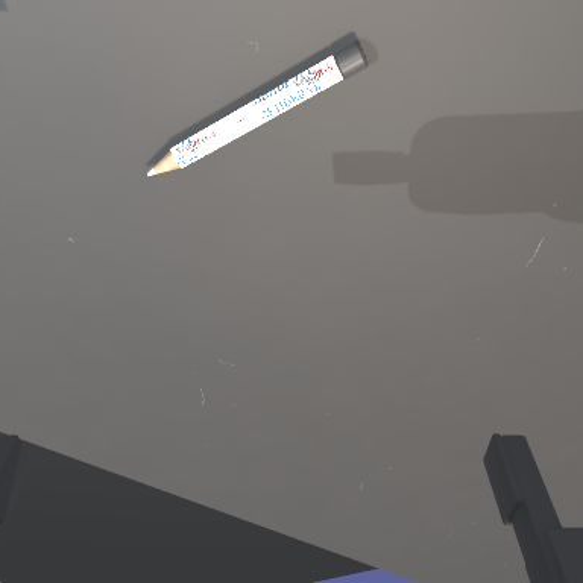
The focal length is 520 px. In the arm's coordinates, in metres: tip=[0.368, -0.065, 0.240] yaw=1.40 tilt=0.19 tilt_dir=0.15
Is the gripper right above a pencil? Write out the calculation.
Pencil: at (266, 107)
Spot straight below the gripper: (249, 92)
Offset right in the picture ≈ 0.006 m
Offset up in the picture ≈ -0.001 m
Picture right, in the arm's axes = (cos(yaw), sin(yaw)) = (cos(1.40), sin(1.40)) = (0.170, 0.985)
Picture up, in the arm's axes = (-sin(yaw), cos(yaw)) = (-0.985, 0.170)
Move = offset right · picture right + offset up · picture up = 0.006 · (0.170, 0.985) + (-0.001) · (-0.985, 0.170) = (0.002, 0.006) m
New position = tip + move = (0.368, -0.065) + (0.002, 0.006) = (0.370, -0.059) m
Distance to move = √(0.002² + 0.006²) = 0.006 m
Lined up (within 0.02 m)? 0.006 < 0.02, so yes
